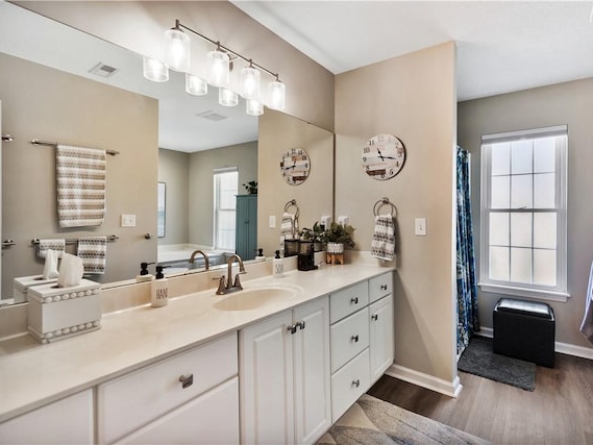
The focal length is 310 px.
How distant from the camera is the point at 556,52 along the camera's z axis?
2248 millimetres

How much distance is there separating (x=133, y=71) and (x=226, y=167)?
2.25 ft

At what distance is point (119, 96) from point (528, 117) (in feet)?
11.3

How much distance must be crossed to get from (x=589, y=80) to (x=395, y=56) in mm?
1845

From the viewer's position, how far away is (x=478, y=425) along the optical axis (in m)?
1.82

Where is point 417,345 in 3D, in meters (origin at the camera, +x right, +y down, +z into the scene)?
(0.94, 0.96, 2.33)

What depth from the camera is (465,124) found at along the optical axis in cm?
325

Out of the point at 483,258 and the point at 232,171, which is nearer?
the point at 232,171

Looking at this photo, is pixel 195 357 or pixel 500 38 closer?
pixel 195 357

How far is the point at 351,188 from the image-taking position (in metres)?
2.66

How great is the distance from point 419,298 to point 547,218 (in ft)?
5.63

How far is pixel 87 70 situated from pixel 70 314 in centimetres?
97

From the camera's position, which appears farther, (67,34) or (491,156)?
(491,156)

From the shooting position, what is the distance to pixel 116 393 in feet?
2.87

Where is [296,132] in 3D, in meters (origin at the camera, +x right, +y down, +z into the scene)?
(0.01, -0.71, 2.41)

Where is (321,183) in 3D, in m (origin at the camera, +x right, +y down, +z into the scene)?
(0.22, -0.33, 2.64)

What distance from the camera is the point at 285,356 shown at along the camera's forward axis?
1412 mm

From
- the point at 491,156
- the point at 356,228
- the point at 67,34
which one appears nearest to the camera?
the point at 67,34

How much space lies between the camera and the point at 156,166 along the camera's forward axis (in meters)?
1.57

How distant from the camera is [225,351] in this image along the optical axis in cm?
116

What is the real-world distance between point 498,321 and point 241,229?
8.06 feet

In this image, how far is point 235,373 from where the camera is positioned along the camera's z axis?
1191mm

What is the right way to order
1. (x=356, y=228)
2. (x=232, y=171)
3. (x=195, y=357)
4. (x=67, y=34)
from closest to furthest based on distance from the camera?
(x=195, y=357) < (x=67, y=34) < (x=232, y=171) < (x=356, y=228)
